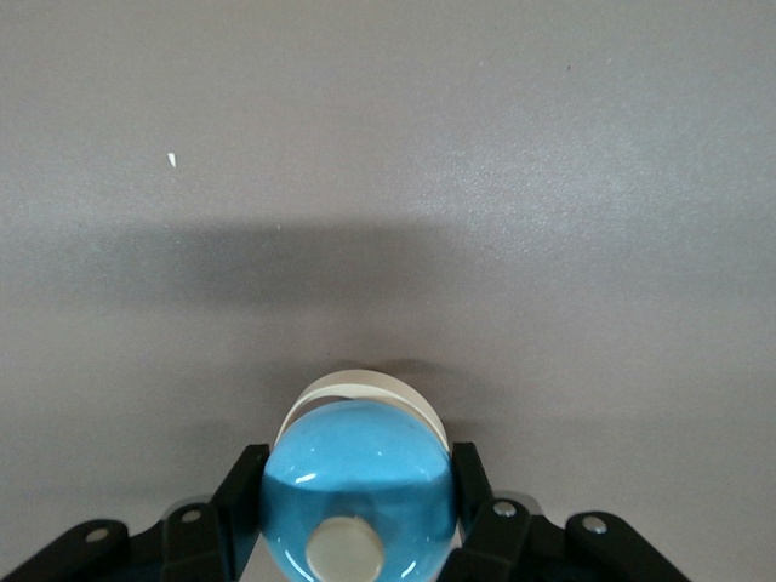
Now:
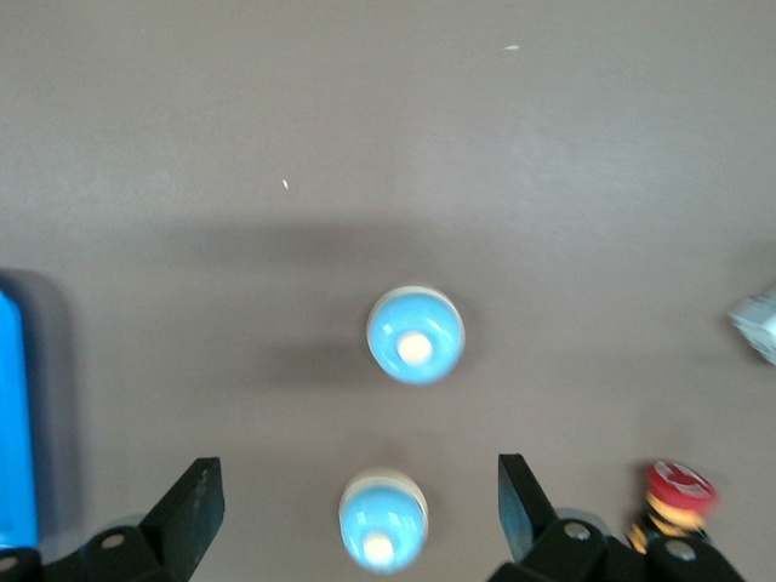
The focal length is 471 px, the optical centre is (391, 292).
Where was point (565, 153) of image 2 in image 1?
[694, 85]
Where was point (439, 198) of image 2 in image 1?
[456, 176]
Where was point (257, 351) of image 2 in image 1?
[132, 461]
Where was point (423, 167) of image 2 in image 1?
[425, 120]
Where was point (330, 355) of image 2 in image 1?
hidden
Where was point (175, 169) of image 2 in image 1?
out of view
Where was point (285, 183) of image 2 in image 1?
[171, 156]
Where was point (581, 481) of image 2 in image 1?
out of view
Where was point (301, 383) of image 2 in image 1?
hidden
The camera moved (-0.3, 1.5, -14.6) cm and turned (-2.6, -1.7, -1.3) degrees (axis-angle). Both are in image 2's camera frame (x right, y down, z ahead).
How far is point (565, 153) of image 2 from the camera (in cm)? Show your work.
Match in image 1: (694, 85)
Lens distortion: small
Corrected for the turn = (694, 85) rotated by (2.6, 1.7, 1.3) degrees = (726, 62)
Shift in x = 726 - 565 = 161 px
Pixels from centre = 726 - 391 = 335 px
Depth = (focal length * move right - pixels from centre * move ahead) / shift = (471 * (-0.3) - 335 * (-14.6)) / 161 = (-141.3 - (-4891)) / 161 = 4749.7 / 161 = 29.5 cm
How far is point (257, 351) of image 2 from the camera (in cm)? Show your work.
Match in image 1: (132, 461)
Lens distortion: small
Corrected for the turn = (132, 461) rotated by (2.6, 1.7, 1.3) degrees = (150, 429)
Shift in x = 150 - 257 = -107 px
Pixels from centre = 150 - 391 = -241 px
Depth = (focal length * move right - pixels from centre * move ahead) / shift = (471 * (-0.3) - (-241) * (-14.6)) / (-107) = (-141.3 - 3518.6) / (-107) = -3659.9 / (-107) = 34.2 cm
